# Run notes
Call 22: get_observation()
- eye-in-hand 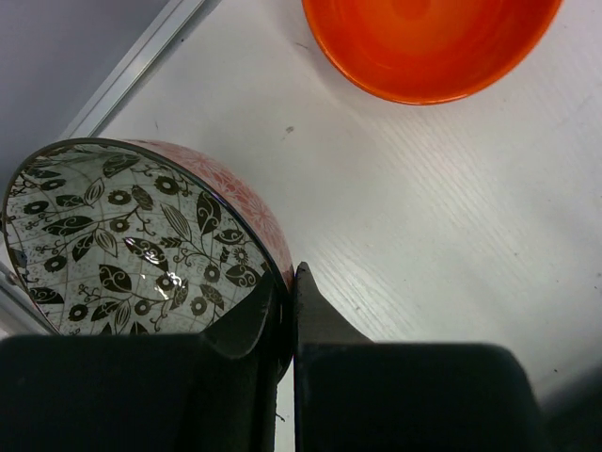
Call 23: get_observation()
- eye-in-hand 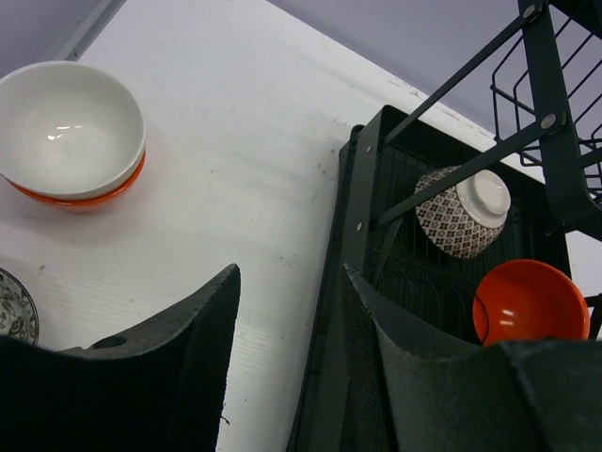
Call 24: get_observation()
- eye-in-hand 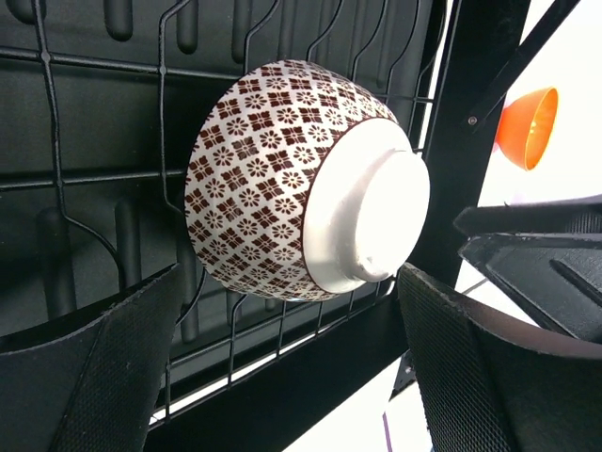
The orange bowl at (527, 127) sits 464 mm from the camera.
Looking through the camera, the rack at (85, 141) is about 146 mm away.
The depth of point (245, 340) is 241 mm.
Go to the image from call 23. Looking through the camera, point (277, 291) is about 393 mm away.
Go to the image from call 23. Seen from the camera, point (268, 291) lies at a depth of 389 mm.
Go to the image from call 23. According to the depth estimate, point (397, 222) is 305 mm from the camera.
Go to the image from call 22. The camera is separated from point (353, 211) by 239 mm.
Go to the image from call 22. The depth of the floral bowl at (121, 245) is 161 mm.
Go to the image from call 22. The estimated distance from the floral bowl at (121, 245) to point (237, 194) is 71 mm.
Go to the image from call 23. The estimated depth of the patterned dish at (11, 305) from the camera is 281 mm.
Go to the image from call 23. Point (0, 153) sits 271 mm from the camera.
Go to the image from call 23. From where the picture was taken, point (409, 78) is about 618 mm away.
